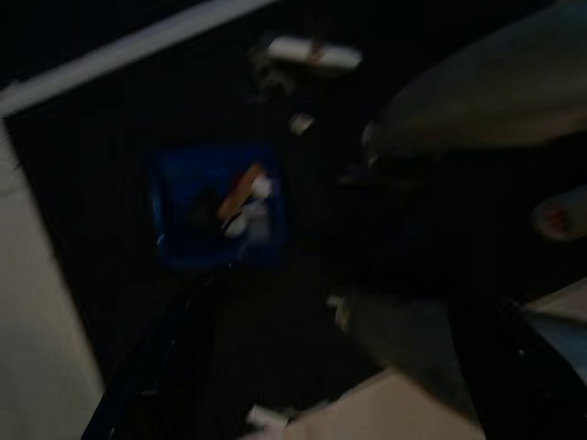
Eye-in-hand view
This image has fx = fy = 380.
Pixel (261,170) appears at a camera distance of 809 millimeters.
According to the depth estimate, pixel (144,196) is 813 millimeters from the camera.
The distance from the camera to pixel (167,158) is 805 millimeters.
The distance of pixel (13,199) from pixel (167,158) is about 355 millimeters.
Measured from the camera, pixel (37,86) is 835 millimeters away.
